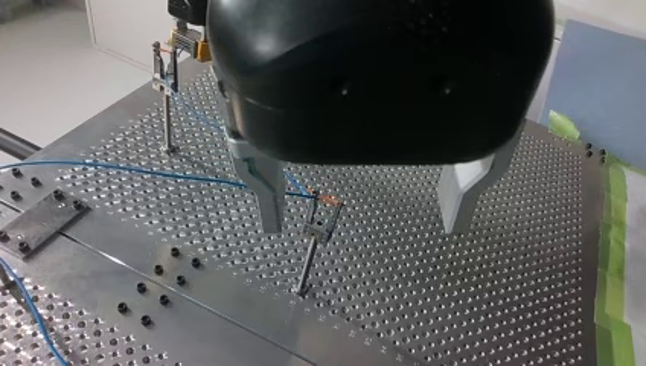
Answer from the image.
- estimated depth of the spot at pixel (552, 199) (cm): 81
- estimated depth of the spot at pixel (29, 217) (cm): 56
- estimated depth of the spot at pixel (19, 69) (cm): 185
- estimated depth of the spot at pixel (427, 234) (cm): 69
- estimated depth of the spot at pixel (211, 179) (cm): 65
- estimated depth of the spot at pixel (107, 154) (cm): 67
